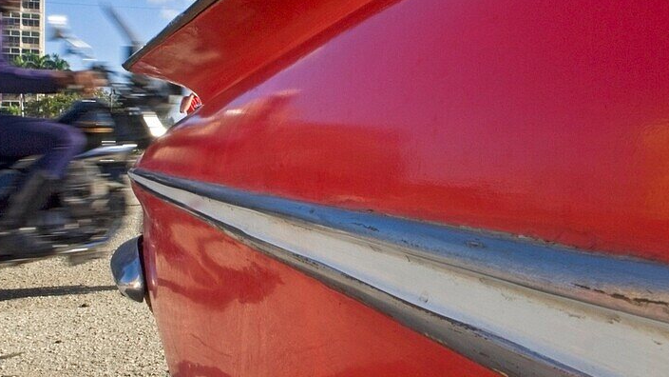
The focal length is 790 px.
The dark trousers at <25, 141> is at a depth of 357.1 cm.
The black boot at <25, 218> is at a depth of 351.6 cm.
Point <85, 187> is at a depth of 372.6 cm.
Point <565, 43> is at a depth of 111.5 cm.
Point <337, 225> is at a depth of 127.3 cm.
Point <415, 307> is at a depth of 118.6 cm.
